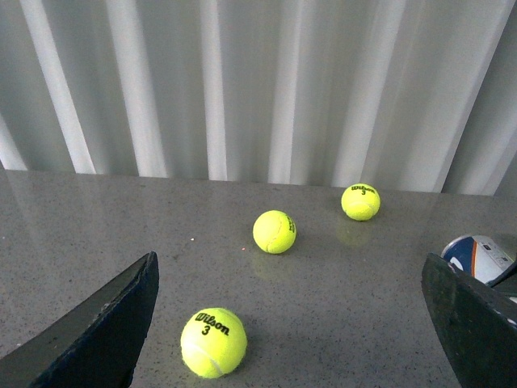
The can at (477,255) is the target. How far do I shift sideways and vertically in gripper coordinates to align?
right by 20.9 centimetres; down by 13.8 centimetres

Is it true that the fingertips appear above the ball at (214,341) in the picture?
yes

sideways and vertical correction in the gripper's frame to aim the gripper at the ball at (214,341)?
left by 5.1 centimetres; down by 20.3 centimetres

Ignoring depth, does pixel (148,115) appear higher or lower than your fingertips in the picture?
higher

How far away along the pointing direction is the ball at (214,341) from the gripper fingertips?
12.1 centimetres

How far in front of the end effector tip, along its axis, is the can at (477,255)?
16.9 centimetres

